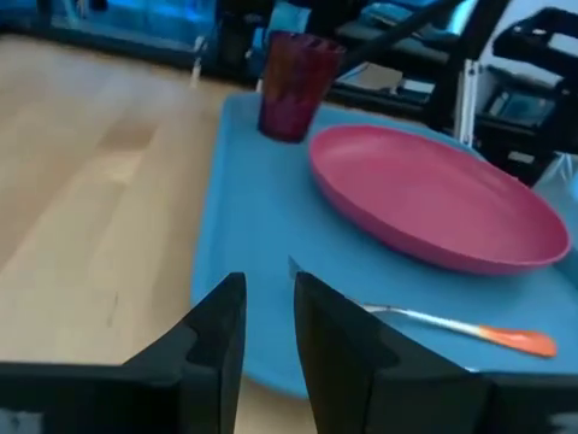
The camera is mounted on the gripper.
**Would the gripper have to move left or right to meet the spoon at pixel column 526, row 341?**
right

**Is the gripper more to the left than the cup at pixel column 305, row 56 is? Write 1 for yes and 0 for no.**
1

**If the hand keeps moving straight where it points, how far until the fingertips are level with the cup at pixel column 305, row 56 (inches)? Roughly is fine.**
~14 in

